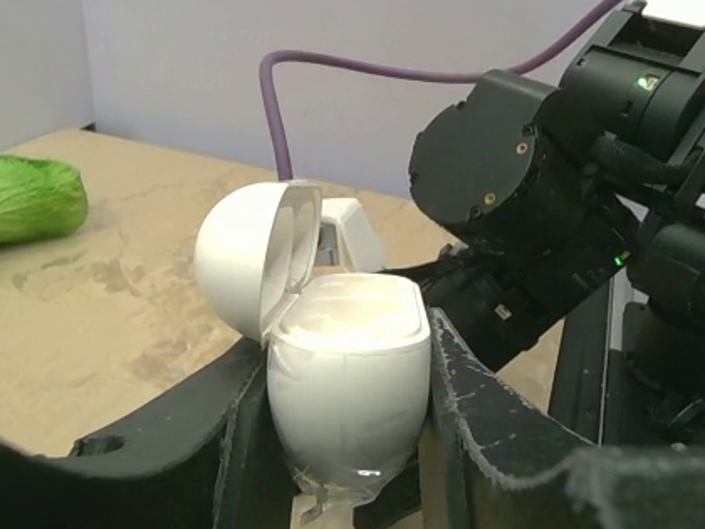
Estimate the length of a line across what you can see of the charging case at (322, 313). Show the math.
Real size ≈ 5.4 cm
Opposite edges: (257, 184), (400, 467)
Apparent size = √((400 - 257)² + (467 - 184)²) = 317 px
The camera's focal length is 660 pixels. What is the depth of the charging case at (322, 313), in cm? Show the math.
Depth = focal length × real size / apparent size = 660 × 5.4 / 317 = 11.2 cm
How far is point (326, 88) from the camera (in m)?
0.811
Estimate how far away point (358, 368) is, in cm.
10.4
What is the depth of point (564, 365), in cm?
52.3
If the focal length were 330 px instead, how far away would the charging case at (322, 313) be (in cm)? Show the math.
Depth = focal length × real size / apparent size = 330 × 5.4 / 317 = 5.6 cm
